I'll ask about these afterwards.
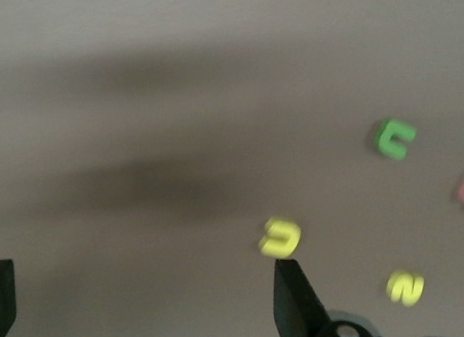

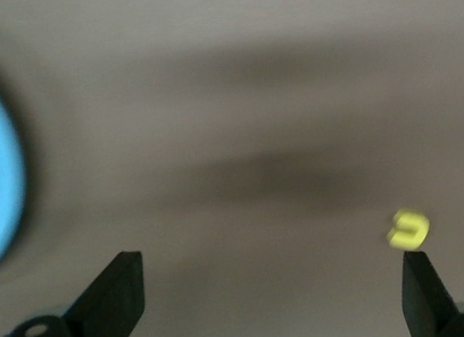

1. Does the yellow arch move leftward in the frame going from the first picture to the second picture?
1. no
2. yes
1
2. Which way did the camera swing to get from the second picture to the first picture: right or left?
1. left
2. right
2
